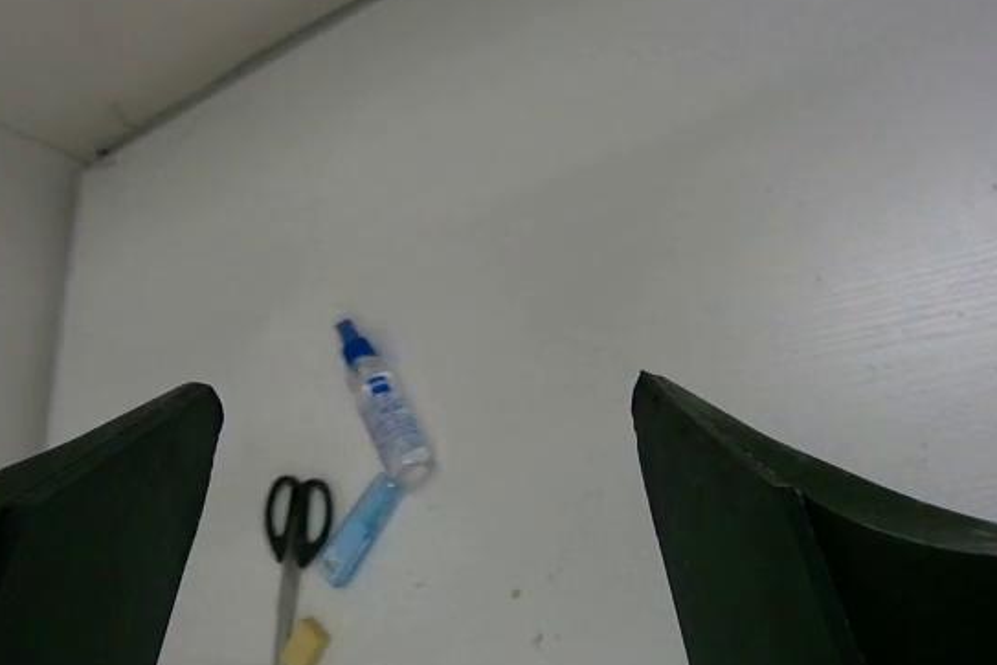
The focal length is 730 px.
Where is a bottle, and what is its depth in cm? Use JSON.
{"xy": [392, 423], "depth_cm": 46.4}
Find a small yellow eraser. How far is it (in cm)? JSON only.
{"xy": [309, 640], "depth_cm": 47.6}
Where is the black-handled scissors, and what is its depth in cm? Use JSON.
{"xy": [292, 544], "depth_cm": 51.2}
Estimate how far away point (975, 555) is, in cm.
5.8
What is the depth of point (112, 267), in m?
0.75
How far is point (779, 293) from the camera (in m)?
0.38
